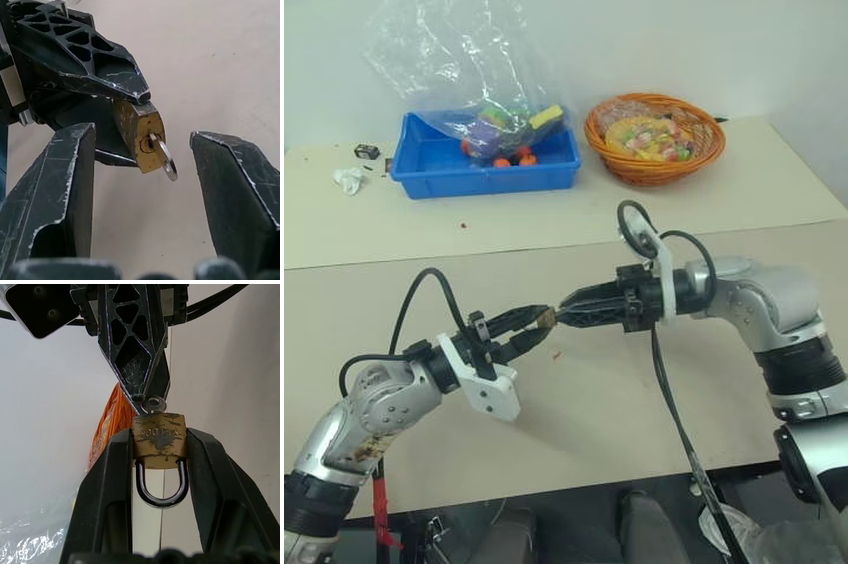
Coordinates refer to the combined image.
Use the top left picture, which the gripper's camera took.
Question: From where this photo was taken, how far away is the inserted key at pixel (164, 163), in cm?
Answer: 11.6

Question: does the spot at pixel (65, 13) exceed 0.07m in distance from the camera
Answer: yes

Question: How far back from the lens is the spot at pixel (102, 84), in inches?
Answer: 4.4

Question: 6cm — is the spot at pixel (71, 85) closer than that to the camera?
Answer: no

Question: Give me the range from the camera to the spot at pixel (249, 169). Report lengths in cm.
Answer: 7.5

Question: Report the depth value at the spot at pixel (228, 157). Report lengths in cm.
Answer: 8.3

